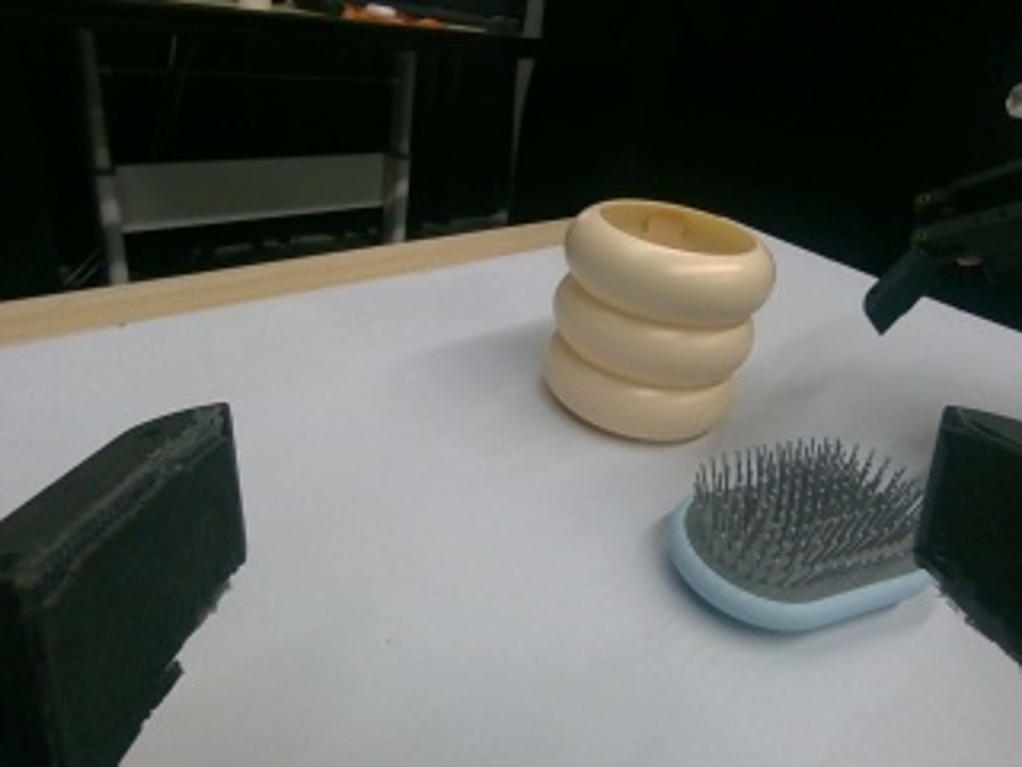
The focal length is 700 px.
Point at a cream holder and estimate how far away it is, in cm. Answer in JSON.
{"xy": [665, 286], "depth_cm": 30.2}
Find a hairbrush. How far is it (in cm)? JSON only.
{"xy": [793, 525], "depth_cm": 26.5}
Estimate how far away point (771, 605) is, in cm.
24.4
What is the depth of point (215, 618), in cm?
22.4
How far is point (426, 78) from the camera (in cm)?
218.7
